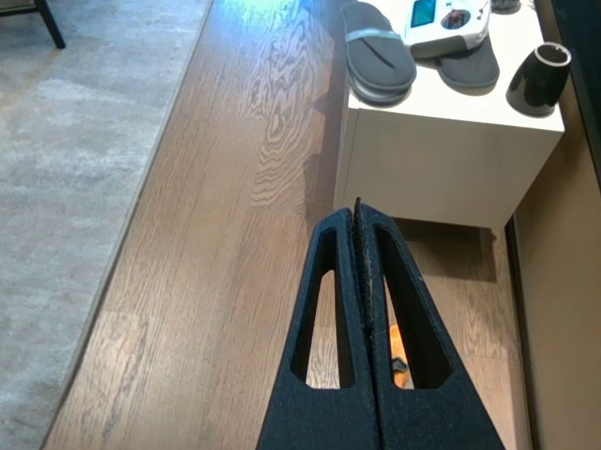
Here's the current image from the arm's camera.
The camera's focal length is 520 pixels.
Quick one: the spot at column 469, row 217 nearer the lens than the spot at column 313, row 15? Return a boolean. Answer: true
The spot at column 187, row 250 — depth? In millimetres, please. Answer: 1188 mm
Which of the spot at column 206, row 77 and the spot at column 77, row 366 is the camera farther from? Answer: the spot at column 206, row 77
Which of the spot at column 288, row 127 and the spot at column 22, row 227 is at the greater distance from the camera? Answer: the spot at column 288, row 127
